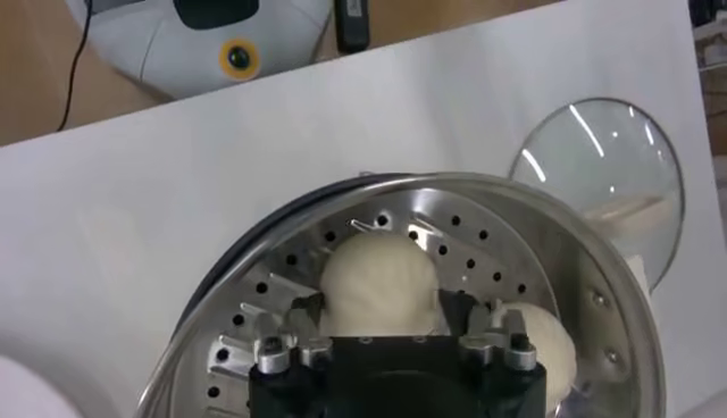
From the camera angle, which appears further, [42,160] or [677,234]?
[677,234]

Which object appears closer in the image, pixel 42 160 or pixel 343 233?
pixel 343 233

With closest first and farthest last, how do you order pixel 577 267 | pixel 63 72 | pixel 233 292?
pixel 233 292, pixel 577 267, pixel 63 72

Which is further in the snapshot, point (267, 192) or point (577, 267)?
point (267, 192)

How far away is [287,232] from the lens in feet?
0.525

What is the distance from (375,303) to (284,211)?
87 mm

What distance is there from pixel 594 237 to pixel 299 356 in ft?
0.552

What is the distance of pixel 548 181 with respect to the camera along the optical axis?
0.459 meters

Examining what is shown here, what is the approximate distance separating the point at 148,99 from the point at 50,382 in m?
0.875

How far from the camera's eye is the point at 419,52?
0.410 metres

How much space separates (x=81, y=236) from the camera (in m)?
0.329

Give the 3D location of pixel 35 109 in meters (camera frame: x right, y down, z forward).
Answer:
(-0.822, -0.257, 0.925)

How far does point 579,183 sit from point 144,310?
0.506 meters

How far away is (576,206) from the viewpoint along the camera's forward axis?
0.472 metres

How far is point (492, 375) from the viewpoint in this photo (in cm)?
14.3

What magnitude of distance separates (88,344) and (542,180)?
19.87 inches

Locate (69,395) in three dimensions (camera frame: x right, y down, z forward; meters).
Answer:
(-0.265, 0.162, 0.332)

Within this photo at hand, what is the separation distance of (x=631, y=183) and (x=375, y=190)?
475 millimetres

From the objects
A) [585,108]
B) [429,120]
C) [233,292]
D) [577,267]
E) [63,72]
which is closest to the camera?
[233,292]

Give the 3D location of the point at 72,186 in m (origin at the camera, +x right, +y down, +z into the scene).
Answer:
(-0.257, -0.023, 0.325)

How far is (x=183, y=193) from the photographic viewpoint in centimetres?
35.0

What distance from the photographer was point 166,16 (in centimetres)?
78.3

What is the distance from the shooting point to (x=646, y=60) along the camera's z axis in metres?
0.495
